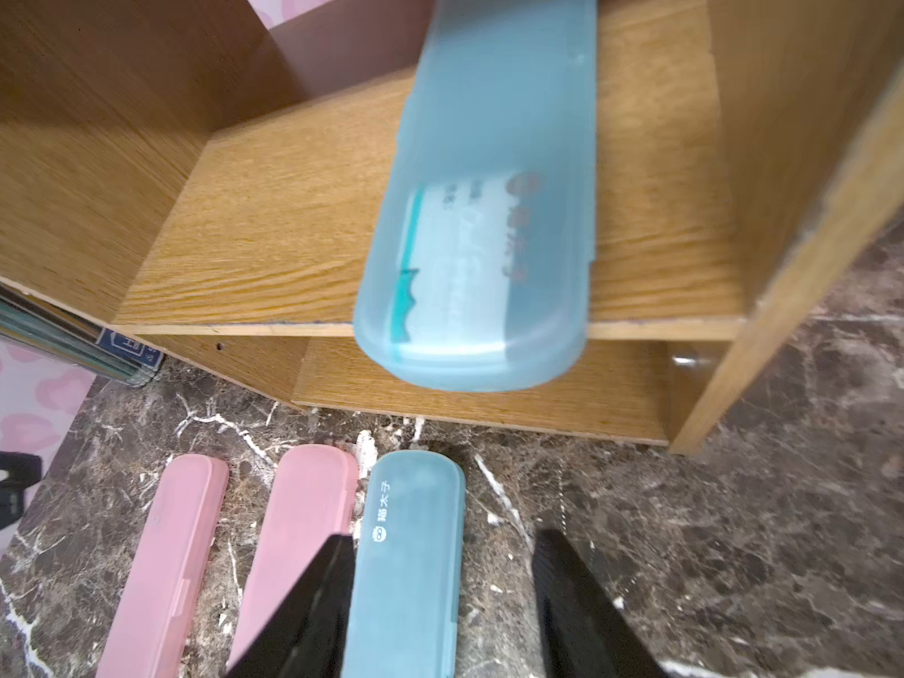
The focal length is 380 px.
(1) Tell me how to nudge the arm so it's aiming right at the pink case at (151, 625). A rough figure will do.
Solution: Left: 0.24m, down: 0.25m.
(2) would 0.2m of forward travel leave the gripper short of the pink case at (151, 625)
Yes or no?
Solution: No.
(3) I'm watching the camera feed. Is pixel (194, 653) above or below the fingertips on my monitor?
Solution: Below.
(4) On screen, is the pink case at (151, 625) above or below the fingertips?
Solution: Below.
